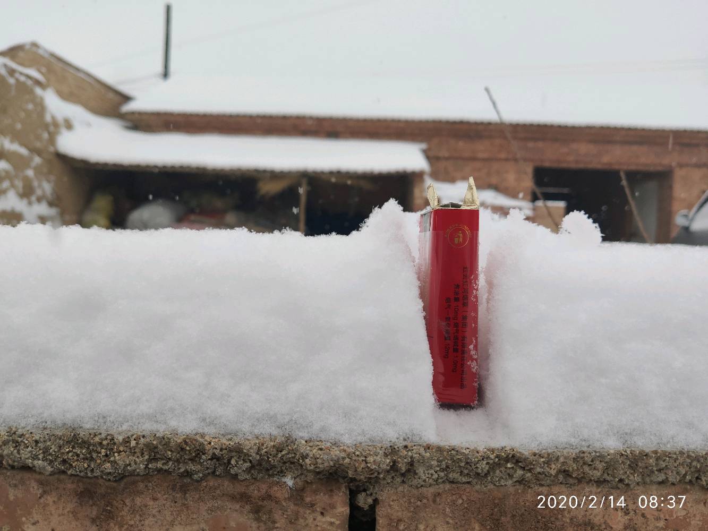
Prompt: how long is the red cigarette pack
[A] 65 mm [B] 224 mm [C] 98 mm [D] 148 mm
Response: C

